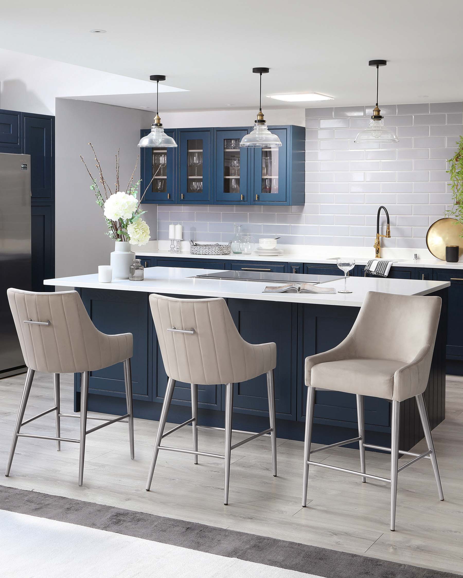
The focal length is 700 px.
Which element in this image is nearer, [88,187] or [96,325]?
[96,325]

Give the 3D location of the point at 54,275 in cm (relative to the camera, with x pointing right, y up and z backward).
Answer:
(-164, 13, -652)

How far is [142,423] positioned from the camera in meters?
4.72

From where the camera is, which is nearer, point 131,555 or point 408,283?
point 131,555

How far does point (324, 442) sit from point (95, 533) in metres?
1.71

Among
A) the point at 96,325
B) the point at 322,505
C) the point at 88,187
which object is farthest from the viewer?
the point at 88,187

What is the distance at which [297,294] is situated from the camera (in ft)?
13.3

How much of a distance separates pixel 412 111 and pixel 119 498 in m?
4.81

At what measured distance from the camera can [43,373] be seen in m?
6.23

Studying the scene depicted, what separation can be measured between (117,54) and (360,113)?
3.09 metres

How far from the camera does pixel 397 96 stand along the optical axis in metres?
6.17

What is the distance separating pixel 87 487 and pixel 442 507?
174cm

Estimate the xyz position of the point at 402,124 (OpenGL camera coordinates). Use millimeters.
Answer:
(1641, 1574, -6742)

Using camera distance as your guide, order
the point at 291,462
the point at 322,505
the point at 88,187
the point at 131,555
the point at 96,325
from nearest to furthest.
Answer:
the point at 131,555 < the point at 322,505 < the point at 291,462 < the point at 96,325 < the point at 88,187

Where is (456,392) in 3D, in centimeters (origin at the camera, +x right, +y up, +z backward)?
(179, -82, -561)

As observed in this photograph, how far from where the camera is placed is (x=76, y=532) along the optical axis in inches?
119

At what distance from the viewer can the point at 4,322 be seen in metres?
5.80

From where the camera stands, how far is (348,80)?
5.40 m

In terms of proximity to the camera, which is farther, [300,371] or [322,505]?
[300,371]

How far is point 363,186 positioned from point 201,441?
3.61 meters

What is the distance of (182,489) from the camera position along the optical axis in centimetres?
355

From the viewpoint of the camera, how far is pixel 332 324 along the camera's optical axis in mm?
4141

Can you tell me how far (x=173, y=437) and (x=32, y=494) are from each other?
1.18 m
